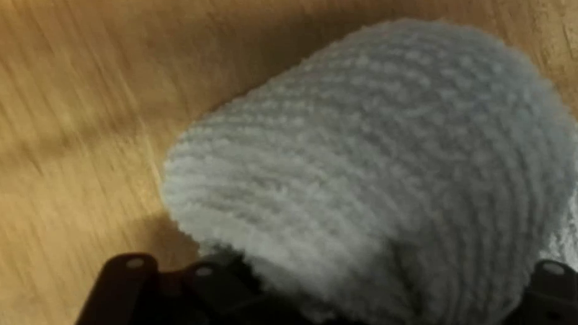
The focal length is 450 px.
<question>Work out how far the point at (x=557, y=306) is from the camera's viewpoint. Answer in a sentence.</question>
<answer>The point at (x=557, y=306) has a depth from the camera of 0.098m.</answer>
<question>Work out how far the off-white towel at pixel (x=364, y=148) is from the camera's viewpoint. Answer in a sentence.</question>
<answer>The off-white towel at pixel (x=364, y=148) has a depth from the camera of 0.113m.</answer>
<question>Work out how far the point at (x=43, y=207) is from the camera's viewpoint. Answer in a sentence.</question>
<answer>The point at (x=43, y=207) has a depth from the camera of 0.146m.</answer>
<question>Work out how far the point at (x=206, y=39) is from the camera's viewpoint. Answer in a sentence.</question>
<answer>The point at (x=206, y=39) has a depth from the camera of 0.147m.</answer>
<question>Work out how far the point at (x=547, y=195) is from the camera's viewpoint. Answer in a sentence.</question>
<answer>The point at (x=547, y=195) has a depth from the camera of 0.116m.</answer>
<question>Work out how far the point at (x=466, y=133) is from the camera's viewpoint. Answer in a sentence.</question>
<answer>The point at (x=466, y=133) has a depth from the camera of 0.113m.</answer>
